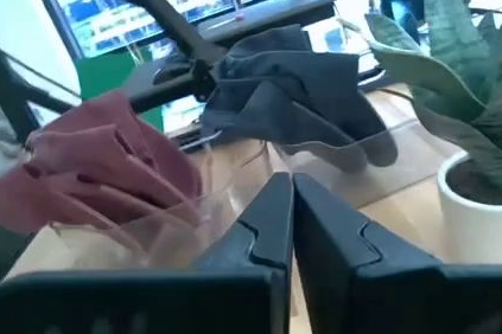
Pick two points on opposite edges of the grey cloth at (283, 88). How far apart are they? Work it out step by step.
Actual size ≈ 19.5 cm
Endpoints: (215, 71), (375, 111)
Size in the image = sqrt((375 - 215)^2 + (111 - 71)^2) = 165 px
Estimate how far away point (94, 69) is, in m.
3.068
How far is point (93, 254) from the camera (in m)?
0.431
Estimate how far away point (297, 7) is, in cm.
123.1
